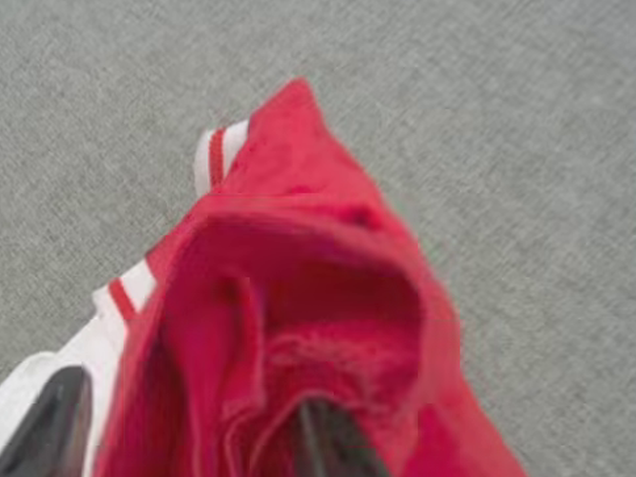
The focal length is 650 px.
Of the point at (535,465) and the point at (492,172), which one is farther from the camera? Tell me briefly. It's the point at (492,172).
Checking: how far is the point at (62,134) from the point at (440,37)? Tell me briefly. They're about 120mm apart.
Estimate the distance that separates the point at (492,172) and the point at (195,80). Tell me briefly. Somewhere around 93mm.
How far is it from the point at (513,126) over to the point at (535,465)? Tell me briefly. It's about 87mm.
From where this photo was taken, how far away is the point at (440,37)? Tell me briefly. 203mm or so.
